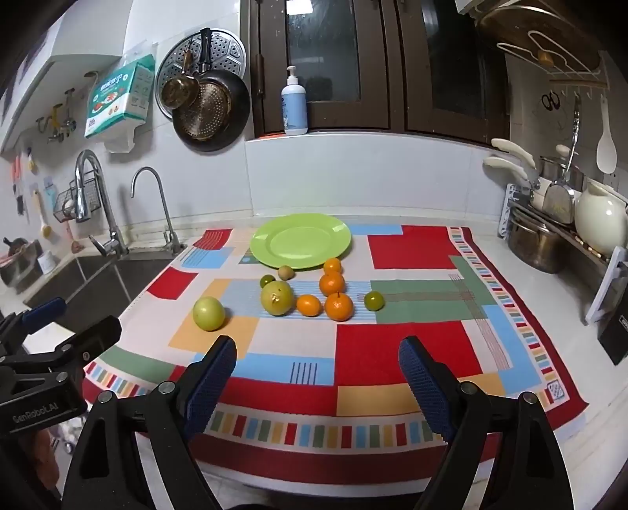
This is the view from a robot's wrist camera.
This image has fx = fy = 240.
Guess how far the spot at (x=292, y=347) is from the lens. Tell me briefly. Around 30 cm.
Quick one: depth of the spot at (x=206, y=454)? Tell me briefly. Close to 17 cm.
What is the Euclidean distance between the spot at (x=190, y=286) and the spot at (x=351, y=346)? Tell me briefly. Roughly 33 cm.
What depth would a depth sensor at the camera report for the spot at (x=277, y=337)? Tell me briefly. 32 cm.
